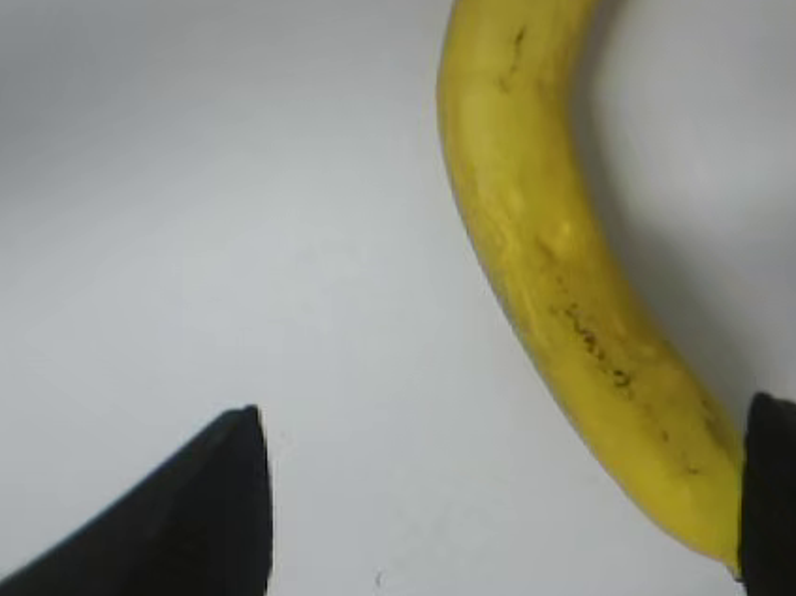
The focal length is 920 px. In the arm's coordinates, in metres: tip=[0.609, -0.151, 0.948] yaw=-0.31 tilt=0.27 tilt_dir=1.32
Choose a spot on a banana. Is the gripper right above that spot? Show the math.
Banana: pixel (556, 235)
Spot straight below the gripper: (502, 302)
Error right in the image ≈ 0.013 m
Error up in the image ≈ 0.017 m
Image right, in the arm's axes = (cos(yaw), sin(yaw)) = (cos(-0.31), sin(-0.31)) = (0.952, -0.305)
Image up, in the arm's axes = (-sin(yaw), cos(yaw)) = (0.305, 0.952)
Move = error right × image right + error up × image up = 0.013 × (0.952, -0.305) + 0.017 × (0.305, 0.952) = (0.018, 0.012) m
New position = tip + move = (0.609, -0.151) + (0.018, 0.012) = (0.627, -0.139) m
Length of the move = √(0.018² + 0.012²) = 0.022 m
Lined up (within 0.02 m)? 0.022 ≥ 0.02, so no
